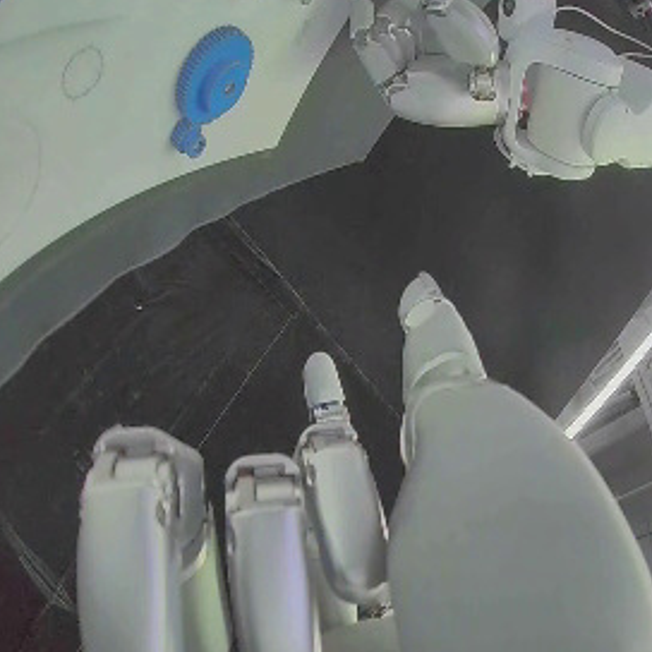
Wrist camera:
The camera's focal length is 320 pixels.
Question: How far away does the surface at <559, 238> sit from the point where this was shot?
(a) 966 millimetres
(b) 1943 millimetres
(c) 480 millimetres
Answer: a

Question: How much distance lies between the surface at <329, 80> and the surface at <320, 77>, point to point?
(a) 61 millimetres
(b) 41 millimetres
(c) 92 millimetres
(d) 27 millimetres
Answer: d

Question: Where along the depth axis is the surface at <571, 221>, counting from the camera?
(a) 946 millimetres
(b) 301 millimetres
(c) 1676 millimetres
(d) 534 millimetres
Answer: a

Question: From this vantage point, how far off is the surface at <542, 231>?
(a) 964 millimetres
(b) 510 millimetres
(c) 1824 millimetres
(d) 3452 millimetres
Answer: a

